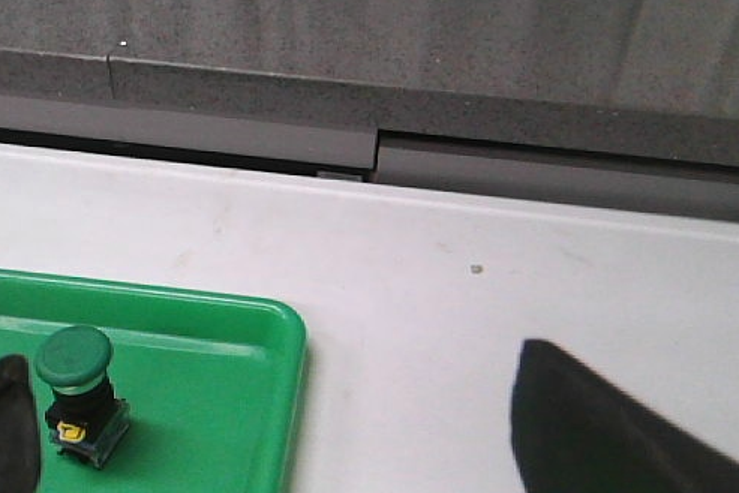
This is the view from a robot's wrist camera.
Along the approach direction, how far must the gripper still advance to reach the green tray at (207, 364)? 301 millimeters
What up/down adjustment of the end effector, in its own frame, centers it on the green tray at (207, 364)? down: 188 millimeters
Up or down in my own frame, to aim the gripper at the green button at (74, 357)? down
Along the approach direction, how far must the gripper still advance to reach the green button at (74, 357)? 224 millimeters
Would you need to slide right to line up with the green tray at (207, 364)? no
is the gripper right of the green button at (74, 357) yes
